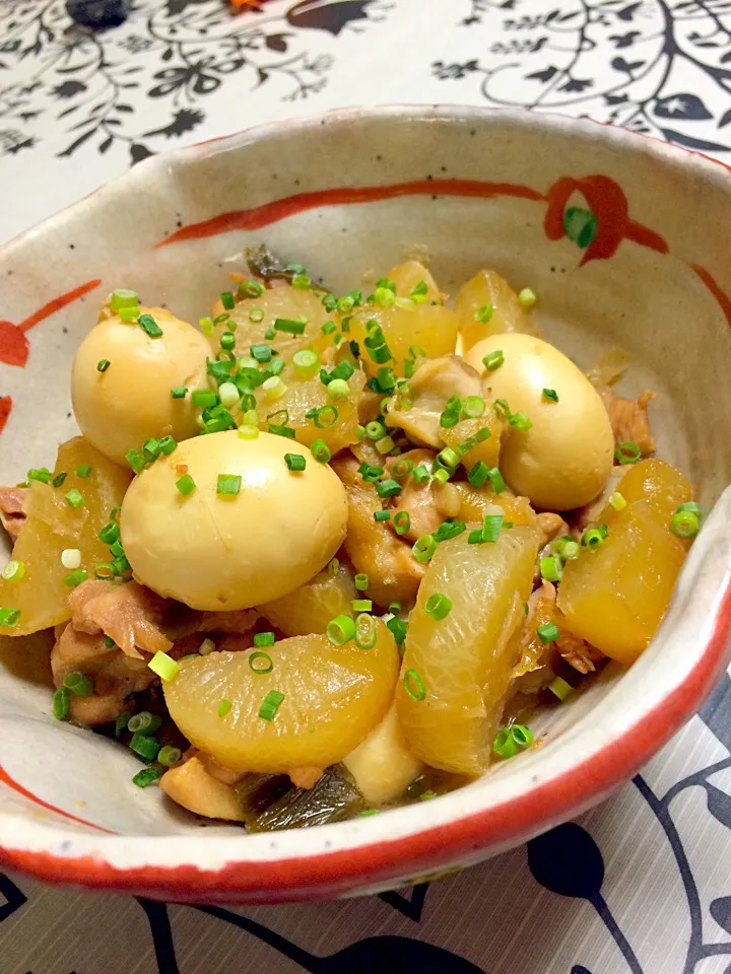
(1) Depth of the chicken piece seen at (376, 541) from the viewer (centimeters)?
Solution: approximately 27.0 centimeters
